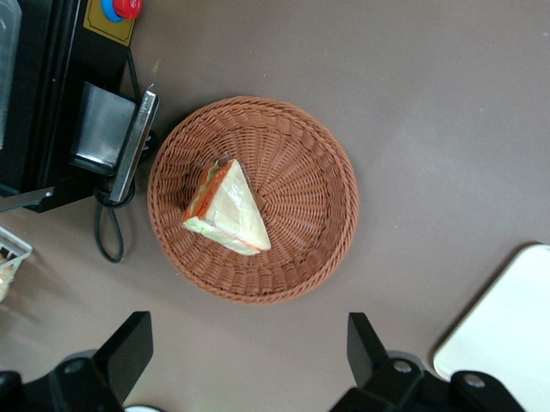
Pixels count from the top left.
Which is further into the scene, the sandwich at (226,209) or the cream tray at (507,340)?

The cream tray

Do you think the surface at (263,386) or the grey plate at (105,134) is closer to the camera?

The grey plate at (105,134)

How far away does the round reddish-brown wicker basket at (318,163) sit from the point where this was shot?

47.4 cm

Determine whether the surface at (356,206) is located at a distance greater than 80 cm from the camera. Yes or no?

No

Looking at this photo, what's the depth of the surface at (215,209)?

39.4 cm

